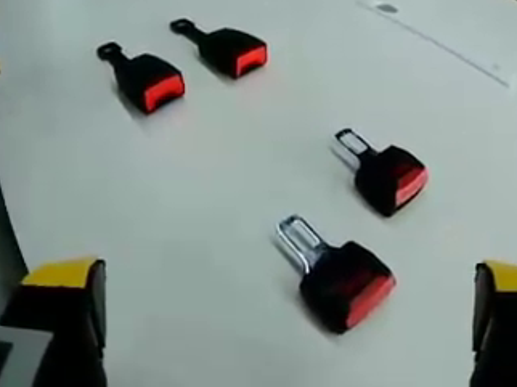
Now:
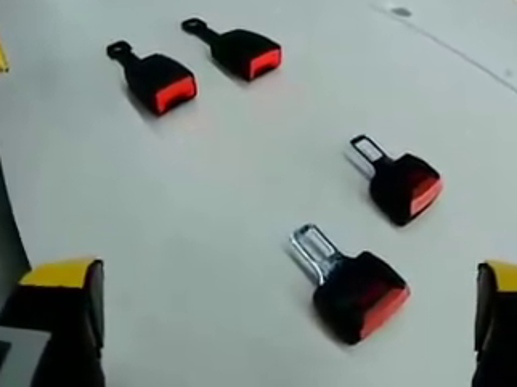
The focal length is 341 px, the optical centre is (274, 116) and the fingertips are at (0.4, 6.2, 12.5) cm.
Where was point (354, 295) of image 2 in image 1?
[339, 284]
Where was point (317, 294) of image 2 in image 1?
[303, 284]
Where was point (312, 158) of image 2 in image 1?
[297, 152]
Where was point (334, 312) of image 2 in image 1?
[320, 301]
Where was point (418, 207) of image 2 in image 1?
[403, 198]
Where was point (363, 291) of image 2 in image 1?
[349, 280]
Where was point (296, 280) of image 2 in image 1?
[283, 271]
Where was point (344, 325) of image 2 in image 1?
[330, 313]
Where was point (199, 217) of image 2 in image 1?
[188, 211]
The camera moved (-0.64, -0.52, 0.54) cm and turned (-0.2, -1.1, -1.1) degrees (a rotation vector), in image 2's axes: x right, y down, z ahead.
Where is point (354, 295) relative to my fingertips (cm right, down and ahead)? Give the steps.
In image 1: (339, 284)
Lens distortion: too large to triangulate
Depth by eye ≈ 17.7 cm
Right of the camera ≈ 4.7 cm
Down from the camera ≈ 10.6 cm
Offset = (right, down, depth) - fingertips = (4.7, 10.6, 17.7) - (0.4, 6.2, 12.5) = (4.3, 4.4, 5.2) cm
If I closed now, would that point be between the fingertips? no
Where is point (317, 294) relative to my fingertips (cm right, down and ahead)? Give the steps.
In image 1: (303, 284)
Lens distortion: too large to triangulate
Depth by eye ≈ 18.9 cm
Right of the camera ≈ 2.6 cm
Down from the camera ≈ 11.0 cm
Offset = (right, down, depth) - fingertips = (2.6, 11.0, 18.9) - (0.4, 6.2, 12.5) = (2.2, 4.8, 6.4) cm
If I closed now, would that point be between the fingertips? no
